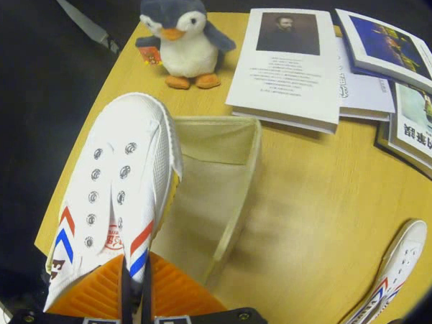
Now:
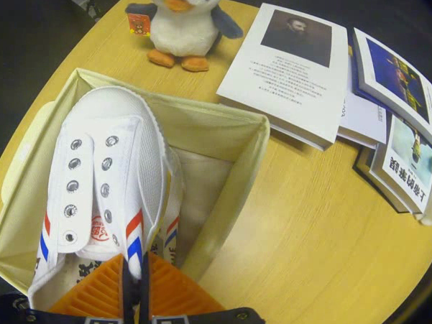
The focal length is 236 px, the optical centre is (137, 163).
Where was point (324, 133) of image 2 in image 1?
[329, 118]
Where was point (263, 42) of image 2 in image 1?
[258, 46]
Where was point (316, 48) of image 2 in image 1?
[305, 39]
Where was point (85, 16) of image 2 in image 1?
[108, 52]
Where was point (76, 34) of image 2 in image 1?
[104, 70]
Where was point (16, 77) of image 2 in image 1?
[58, 117]
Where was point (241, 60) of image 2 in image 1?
[242, 69]
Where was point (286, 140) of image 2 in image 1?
[300, 132]
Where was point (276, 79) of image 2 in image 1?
[274, 78]
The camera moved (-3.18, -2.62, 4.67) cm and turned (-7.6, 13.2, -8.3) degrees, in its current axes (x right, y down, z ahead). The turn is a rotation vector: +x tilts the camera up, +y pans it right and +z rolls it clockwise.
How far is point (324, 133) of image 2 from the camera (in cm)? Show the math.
Same point in image 1: (329, 118)
Lens distortion: too large to triangulate
Estimated depth ~ 21.6 cm
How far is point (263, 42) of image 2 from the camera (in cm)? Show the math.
Same point in image 1: (258, 46)
Lens distortion: too large to triangulate
Estimated depth ~ 28.2 cm
